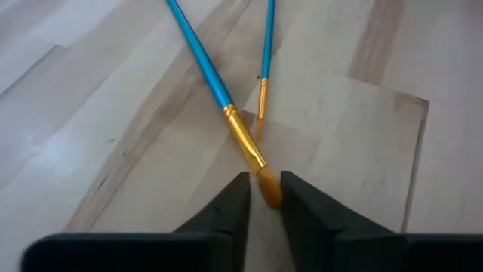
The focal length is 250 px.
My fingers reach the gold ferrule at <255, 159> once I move 5 mm left, 15 mm up and 10 mm back.
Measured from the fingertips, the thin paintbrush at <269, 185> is 19 mm away.
